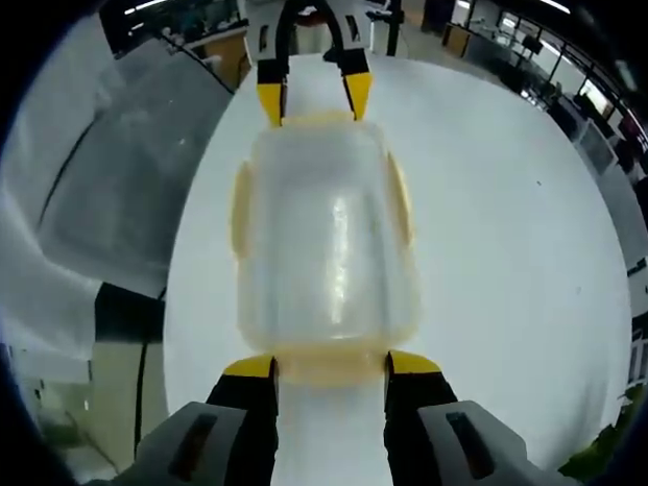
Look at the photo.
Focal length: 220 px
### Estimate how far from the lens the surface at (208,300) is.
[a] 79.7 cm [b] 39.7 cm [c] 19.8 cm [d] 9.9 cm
[c]

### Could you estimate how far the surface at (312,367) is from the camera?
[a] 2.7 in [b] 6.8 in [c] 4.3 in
[c]

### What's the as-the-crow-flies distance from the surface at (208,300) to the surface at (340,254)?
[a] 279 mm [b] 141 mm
[b]

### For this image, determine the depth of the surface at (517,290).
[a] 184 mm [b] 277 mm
[a]

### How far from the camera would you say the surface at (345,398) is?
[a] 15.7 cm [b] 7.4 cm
[a]

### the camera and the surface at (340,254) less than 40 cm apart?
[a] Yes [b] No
[a]

